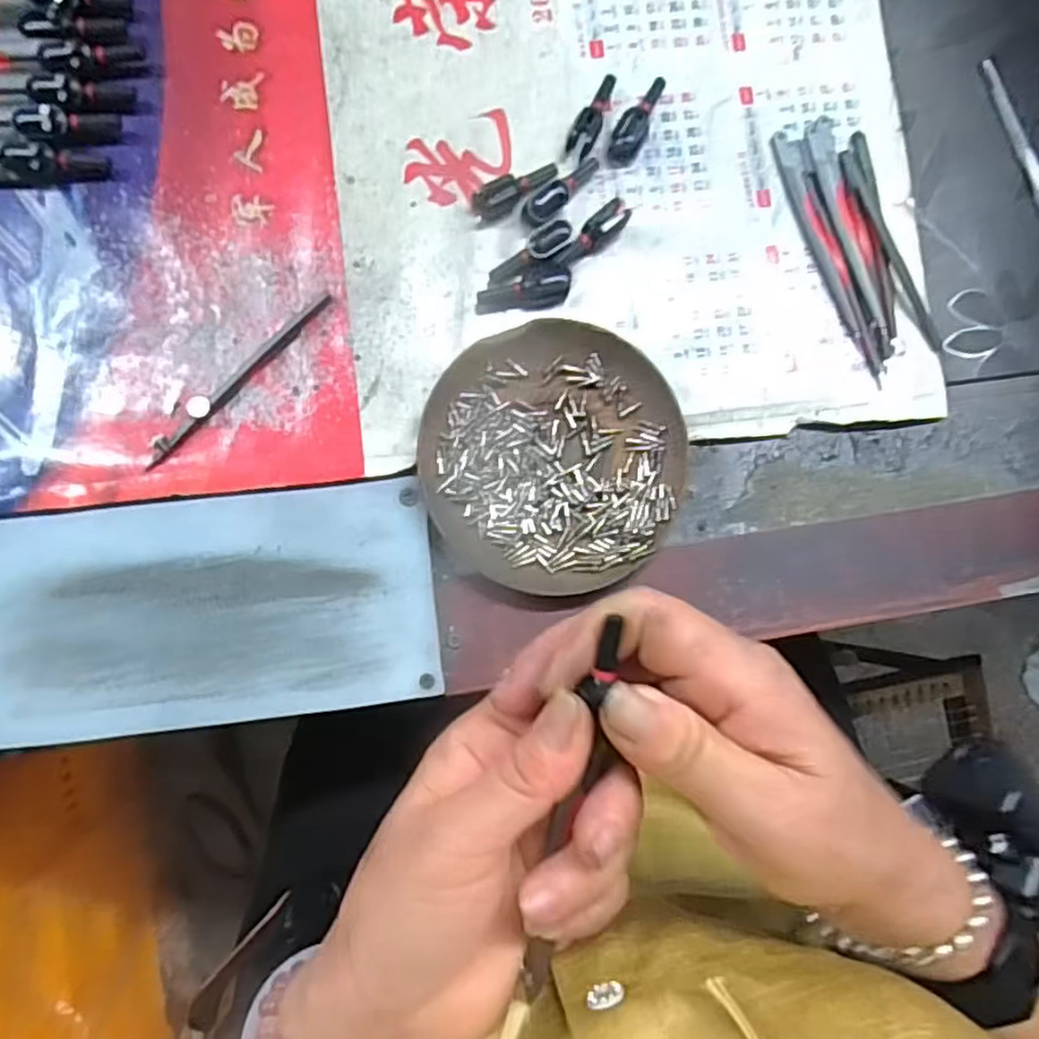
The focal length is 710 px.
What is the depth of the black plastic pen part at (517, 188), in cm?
32.8
